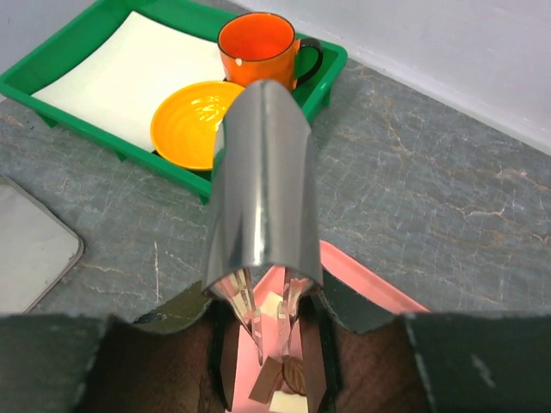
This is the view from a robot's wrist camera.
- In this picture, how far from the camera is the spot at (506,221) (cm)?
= 35.5
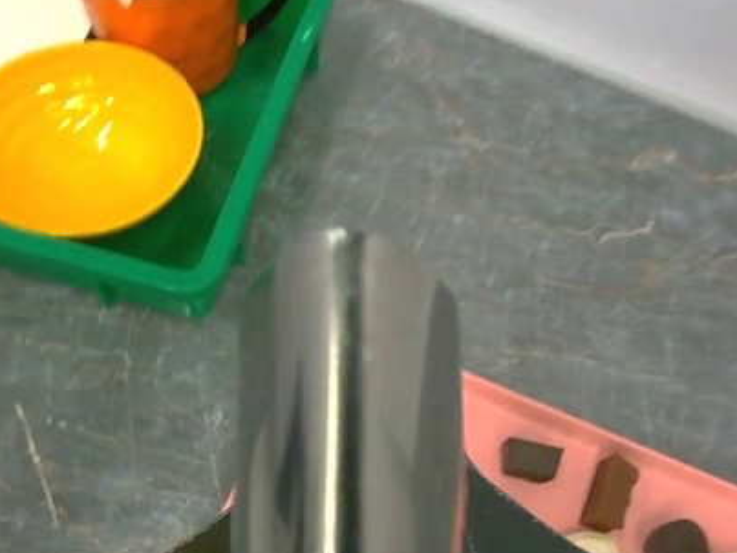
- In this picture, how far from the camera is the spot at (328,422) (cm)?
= 7.6
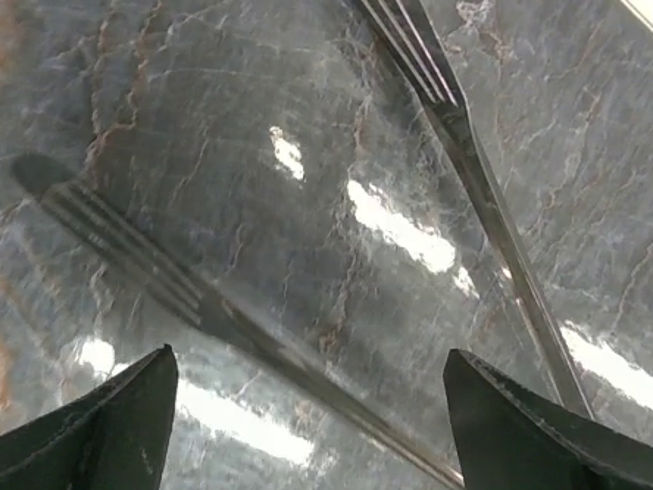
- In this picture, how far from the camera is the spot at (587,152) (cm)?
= 17.7
